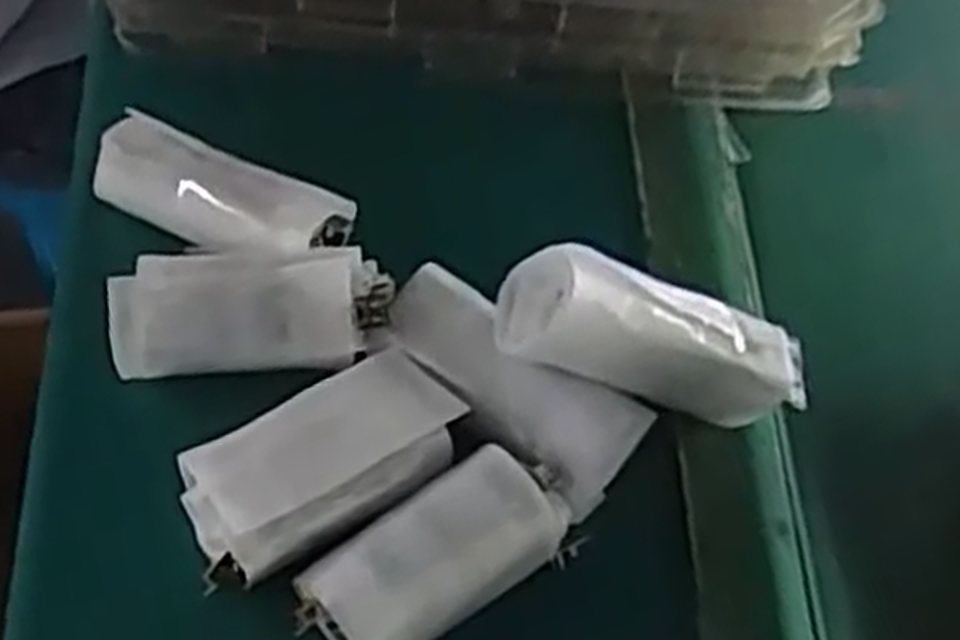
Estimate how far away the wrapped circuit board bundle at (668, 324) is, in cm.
56.6
